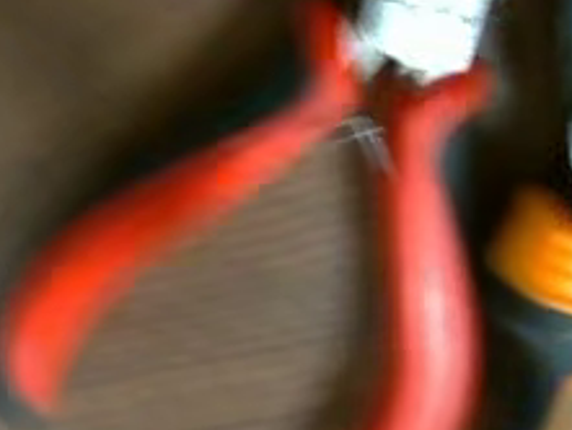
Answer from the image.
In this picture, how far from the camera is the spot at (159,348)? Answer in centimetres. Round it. 14 cm.
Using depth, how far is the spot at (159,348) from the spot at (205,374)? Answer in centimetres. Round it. 1 cm.
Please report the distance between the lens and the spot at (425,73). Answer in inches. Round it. 4 in.
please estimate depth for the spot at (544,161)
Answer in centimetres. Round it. 13 cm.
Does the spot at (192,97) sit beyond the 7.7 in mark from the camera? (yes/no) No.
